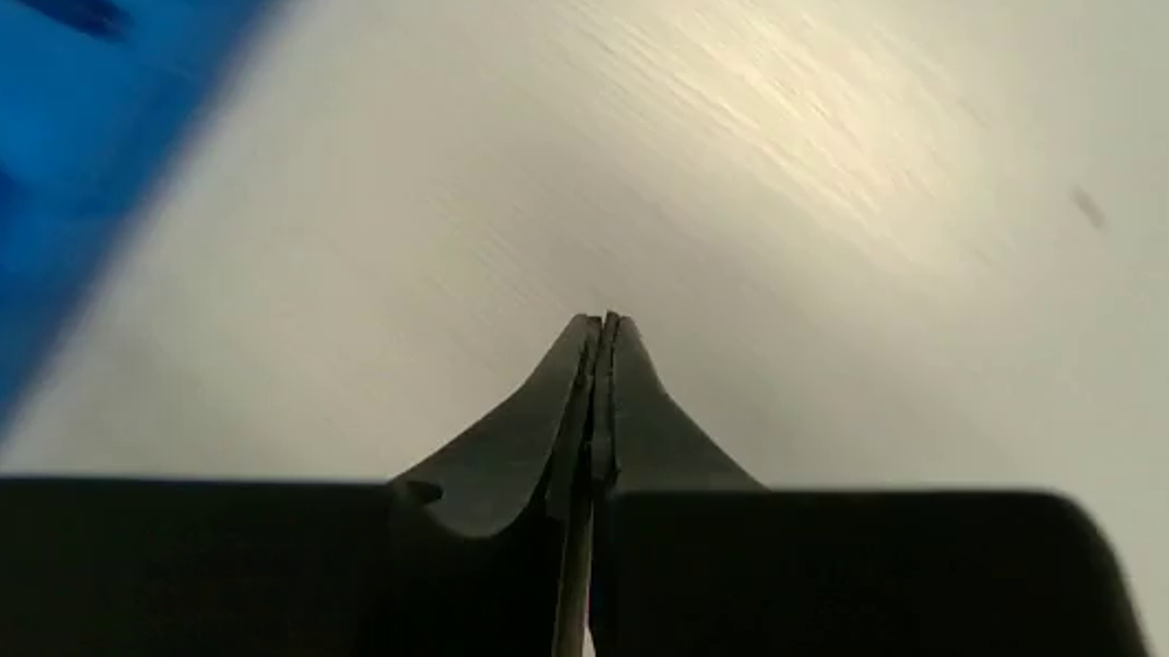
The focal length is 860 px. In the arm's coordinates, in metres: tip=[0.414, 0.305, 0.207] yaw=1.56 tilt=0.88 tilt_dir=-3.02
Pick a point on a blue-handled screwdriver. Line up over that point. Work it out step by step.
Blue-handled screwdriver: pixel (64, 1)
Where the gripper would land: (696, 272)
Offset right in the picture ≈ -0.279 m
Offset up in the picture ≈ 0.114 m
Picture right, in the arm's axes = (cos(yaw), sin(yaw)) = (cos(1.56), sin(1.56)) = (0.011, 1.000)
Picture up, in the arm's axes = (-sin(yaw), cos(yaw)) = (-1.000, 0.011)
Move = offset right * picture right + offset up * picture up = -0.279 * (0.011, 1.000) + 0.114 * (-1.000, 0.011) = (-0.117, -0.278) m
New position = tip + move = (0.414, 0.305) + (-0.117, -0.278) = (0.297, 0.027) m
Distance to move = sqrt((-0.117)^2 + (-0.278)^2) = 0.302 m
Lined up before moving (within 0.02 m)? 0.302 >= 0.02, so no
